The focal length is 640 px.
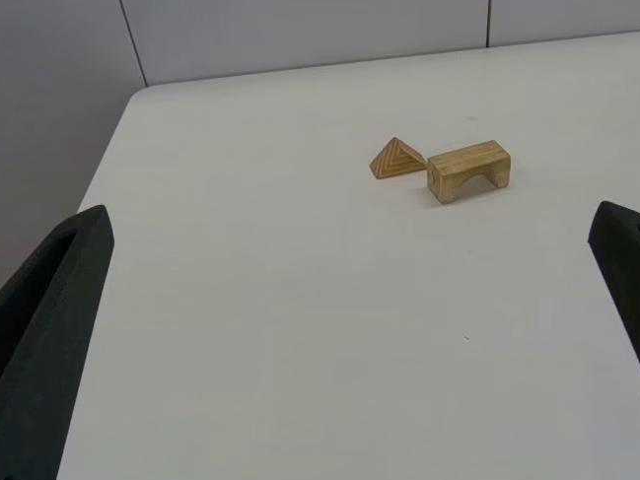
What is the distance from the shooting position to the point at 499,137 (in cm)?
58.6

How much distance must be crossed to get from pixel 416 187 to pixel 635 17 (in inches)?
14.87

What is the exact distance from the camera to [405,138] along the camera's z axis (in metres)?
0.60

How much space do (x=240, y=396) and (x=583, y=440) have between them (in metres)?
0.20

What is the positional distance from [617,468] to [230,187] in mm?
376

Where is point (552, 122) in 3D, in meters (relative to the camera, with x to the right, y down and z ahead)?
(0.216, -0.109, 0.594)

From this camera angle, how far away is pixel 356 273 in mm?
468

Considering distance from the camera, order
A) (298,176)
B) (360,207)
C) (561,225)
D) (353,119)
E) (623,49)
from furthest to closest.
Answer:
(623,49), (353,119), (298,176), (360,207), (561,225)

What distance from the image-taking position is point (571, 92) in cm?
63.4

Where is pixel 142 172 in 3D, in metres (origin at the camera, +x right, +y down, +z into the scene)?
(-0.169, -0.064, 0.605)

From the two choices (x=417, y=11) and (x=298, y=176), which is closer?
(x=298, y=176)

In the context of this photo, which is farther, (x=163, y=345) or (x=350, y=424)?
(x=163, y=345)

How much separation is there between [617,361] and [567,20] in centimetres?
46.9

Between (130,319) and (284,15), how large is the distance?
40.8cm

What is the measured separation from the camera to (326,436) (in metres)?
0.37

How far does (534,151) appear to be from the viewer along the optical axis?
56.3cm

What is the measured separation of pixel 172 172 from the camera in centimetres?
59.9

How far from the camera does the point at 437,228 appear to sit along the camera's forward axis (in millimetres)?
496

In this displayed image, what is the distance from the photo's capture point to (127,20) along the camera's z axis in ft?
2.33

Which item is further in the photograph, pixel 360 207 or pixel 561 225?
pixel 360 207

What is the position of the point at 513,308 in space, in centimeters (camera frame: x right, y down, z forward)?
(12.9, 4.6, 42.6)

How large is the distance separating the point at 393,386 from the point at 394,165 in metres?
0.23

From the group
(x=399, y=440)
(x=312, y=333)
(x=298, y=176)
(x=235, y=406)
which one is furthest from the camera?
(x=298, y=176)
